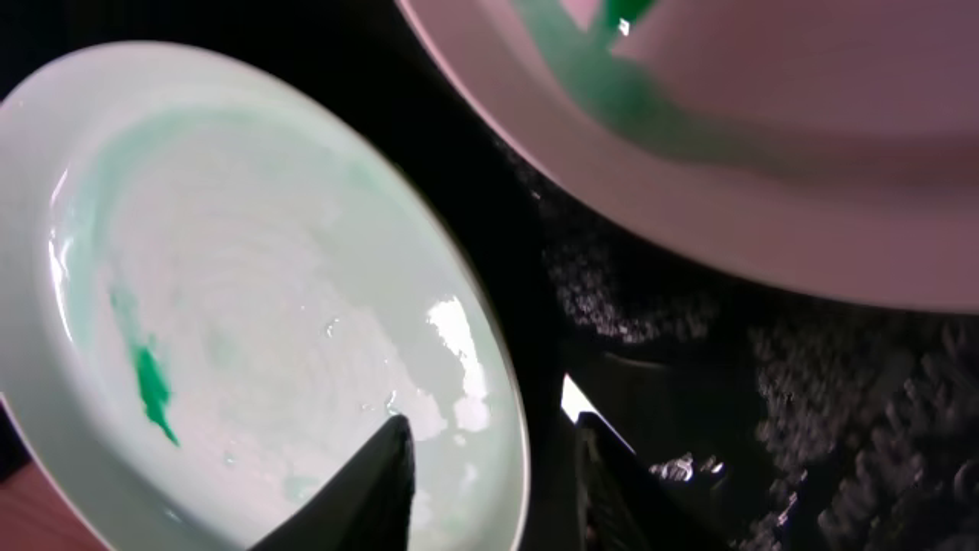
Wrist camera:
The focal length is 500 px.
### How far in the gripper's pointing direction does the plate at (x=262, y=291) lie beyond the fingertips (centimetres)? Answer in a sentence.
In the gripper's forward direction, the gap from the tips to the plate at (x=262, y=291) measures 5.4 centimetres.

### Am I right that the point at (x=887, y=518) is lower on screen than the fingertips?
Yes.

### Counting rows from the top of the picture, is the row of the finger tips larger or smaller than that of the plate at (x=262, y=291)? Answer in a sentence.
The row number is larger for the finger tips.

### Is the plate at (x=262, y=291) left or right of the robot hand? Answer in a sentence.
To reach the plate at (x=262, y=291), the hand has to go left.

